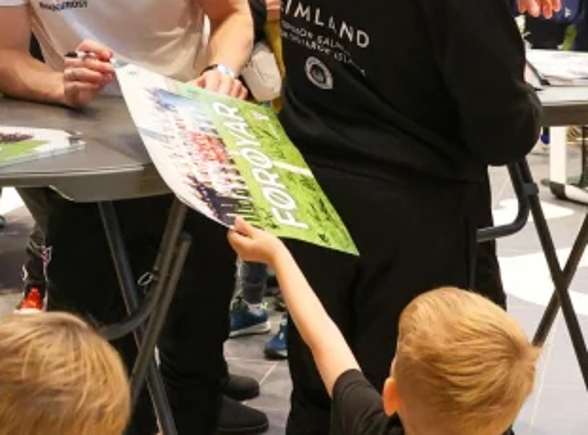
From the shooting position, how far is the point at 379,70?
8.54 feet

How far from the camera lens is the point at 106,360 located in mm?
1825

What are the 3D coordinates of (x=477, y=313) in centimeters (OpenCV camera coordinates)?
(25, 13, 204)

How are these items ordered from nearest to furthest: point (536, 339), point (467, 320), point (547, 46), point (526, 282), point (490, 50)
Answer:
point (467, 320), point (490, 50), point (536, 339), point (526, 282), point (547, 46)

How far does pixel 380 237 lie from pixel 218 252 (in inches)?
34.7

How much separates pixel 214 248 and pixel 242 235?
4.19 ft

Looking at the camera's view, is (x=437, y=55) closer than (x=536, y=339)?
Yes

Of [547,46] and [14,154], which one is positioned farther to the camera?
[547,46]

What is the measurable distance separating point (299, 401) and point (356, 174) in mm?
471

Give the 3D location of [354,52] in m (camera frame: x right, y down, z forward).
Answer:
(0.11, -0.30, 2.63)

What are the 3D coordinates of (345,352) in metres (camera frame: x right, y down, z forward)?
(0.08, 0.21, 2.31)

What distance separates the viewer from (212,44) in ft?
10.3

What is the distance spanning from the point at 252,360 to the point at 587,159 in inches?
116

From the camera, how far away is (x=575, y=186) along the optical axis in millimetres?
7436

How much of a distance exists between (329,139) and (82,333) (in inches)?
37.4

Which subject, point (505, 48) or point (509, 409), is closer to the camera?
point (509, 409)

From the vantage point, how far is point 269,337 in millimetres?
5245

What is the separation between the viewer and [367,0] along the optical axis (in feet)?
8.44

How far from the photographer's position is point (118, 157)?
236cm

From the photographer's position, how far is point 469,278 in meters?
2.74

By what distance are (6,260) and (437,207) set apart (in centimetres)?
390

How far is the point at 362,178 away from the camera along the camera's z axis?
8.63 feet

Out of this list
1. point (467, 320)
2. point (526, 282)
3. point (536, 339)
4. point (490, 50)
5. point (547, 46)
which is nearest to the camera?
point (467, 320)
